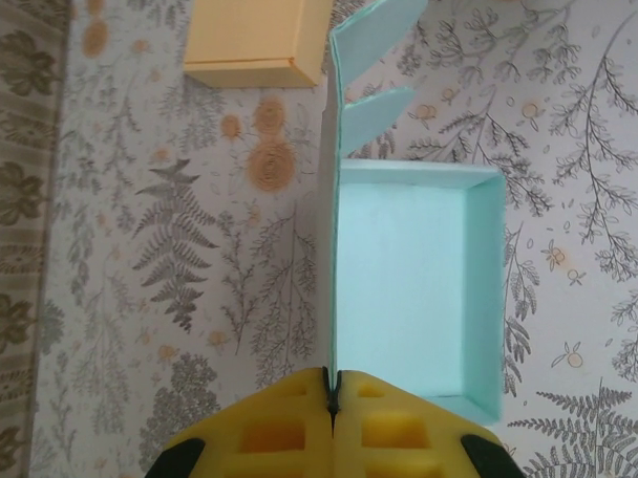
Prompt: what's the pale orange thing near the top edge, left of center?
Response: a small box

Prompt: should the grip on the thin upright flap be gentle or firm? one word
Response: Gentle

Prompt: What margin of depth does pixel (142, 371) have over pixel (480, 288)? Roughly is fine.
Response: approx. 13 cm

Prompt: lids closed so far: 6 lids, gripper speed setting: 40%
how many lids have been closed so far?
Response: 6 lids

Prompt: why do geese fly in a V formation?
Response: It saves energy, since each bird gets lift from the one ahead.

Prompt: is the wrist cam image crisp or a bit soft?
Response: It's a bit soft, with fine detail slightly blurred.

